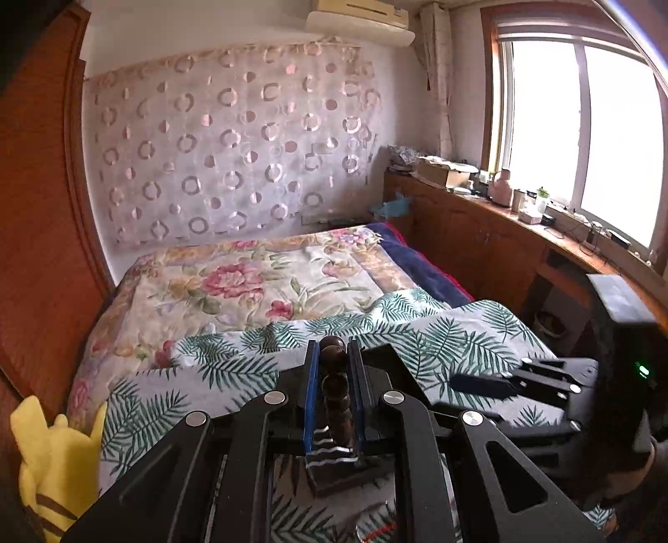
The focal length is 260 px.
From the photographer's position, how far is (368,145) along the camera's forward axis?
1.879 m

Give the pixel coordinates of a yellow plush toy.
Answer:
(50, 460)

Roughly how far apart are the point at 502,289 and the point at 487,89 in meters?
1.475

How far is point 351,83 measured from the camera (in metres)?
1.554

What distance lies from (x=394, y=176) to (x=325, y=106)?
2.653 ft

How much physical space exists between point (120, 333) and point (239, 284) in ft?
1.676

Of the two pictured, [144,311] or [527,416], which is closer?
[527,416]

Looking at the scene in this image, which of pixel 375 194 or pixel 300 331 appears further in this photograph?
pixel 375 194

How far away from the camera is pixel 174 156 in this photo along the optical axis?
4.620 feet

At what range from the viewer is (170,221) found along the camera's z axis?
163.6 cm

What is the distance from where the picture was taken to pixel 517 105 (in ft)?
3.806

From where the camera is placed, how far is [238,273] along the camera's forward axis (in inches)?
41.35

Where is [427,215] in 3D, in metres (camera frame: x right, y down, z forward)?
(0.674, -0.497, 1.723)

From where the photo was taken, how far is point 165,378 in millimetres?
279

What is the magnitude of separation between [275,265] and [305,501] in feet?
3.316

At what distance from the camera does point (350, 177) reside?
6.482ft

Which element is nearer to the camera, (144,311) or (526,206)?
(144,311)

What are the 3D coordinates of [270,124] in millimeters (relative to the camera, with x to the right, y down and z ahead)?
(-457, -1155, 1563)
